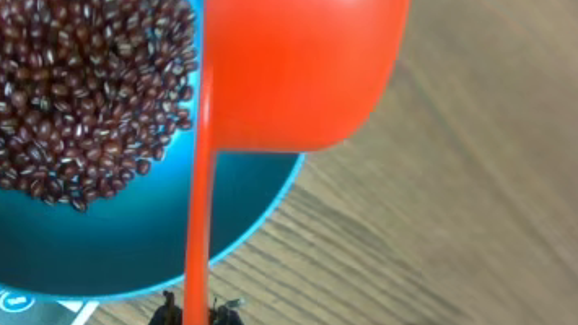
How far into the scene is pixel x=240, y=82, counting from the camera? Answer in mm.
The camera is 91 mm from pixel x=240, y=82.

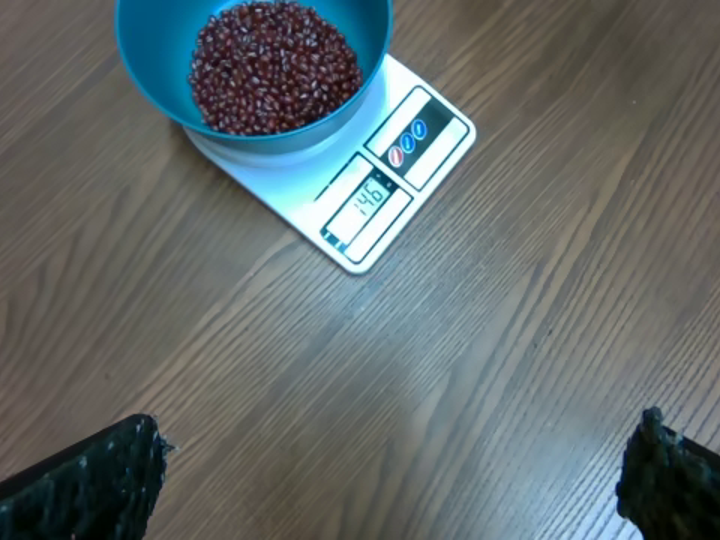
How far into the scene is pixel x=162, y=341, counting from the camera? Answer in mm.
The camera is 370 mm from pixel x=162, y=341.

